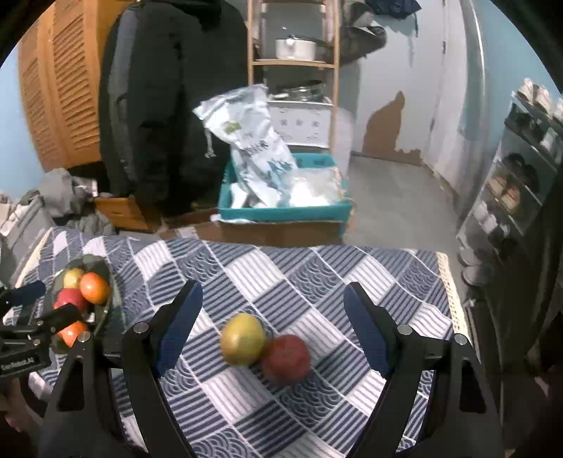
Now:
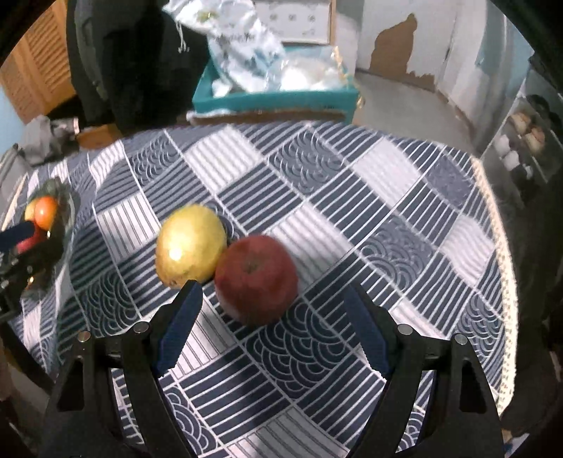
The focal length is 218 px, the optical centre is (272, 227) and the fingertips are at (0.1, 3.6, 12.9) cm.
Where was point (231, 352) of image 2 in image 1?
[268, 403]
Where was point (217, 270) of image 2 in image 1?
[264, 354]
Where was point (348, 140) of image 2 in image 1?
[343, 261]
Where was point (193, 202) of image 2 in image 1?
[234, 306]
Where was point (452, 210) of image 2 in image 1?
[417, 301]
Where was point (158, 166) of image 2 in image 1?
[204, 274]
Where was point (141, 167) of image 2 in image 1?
[189, 272]
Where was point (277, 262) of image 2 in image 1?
[299, 349]
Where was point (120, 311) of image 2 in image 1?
[181, 379]
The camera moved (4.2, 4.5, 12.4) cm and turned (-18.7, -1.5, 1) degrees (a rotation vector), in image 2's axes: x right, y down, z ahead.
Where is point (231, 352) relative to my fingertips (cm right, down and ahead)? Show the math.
In image 1: (268, 403)
Lens distortion: too large to triangulate
Depth ~ 16.8 cm
Right of the camera ~ -3.7 cm
Down from the camera ~ 11.1 cm
Offset = (right, down, depth) - fingertips = (-3.7, 11.1, 16.8) - (0.1, 3.6, 12.9) = (-3.8, 7.5, 3.9) cm
Would closing now pinch that exact spot? no
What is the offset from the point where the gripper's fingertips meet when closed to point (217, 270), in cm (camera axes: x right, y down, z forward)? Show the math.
In image 1: (264, 354)
Lens distortion: noticeable, but triangulation still works here
Corrected for the turn = (264, 354) rotated by (18.7, 1.5, -1) degrees = (272, 271)
Shift in x = 272 - 217 = 55 px
Pixels from centre = 272 - 272 = 0 px
Depth = (focal length * move right - pixels from centre * move ahead) / shift = (218 * 4.2 - 0 * 12.4) / 55 = (915.6 - 0) / 55 = 915.6 / 55 = 16.6 cm
Right of the camera = (x - centre x) * depth / focal length = (217 - 272) * 16.6 / 218 = -4.2 cm
Down from the camera = (y - centre y) * depth / focal length = (270 - 227) * 16.6 / 218 = 3.3 cm
Offset = (right, down, depth) - fingertips = (-4.2, 3.3, 16.6) - (0.1, 3.6, 12.9) = (-4.3, -0.3, 3.7) cm
Would closing now pinch that exact spot? no
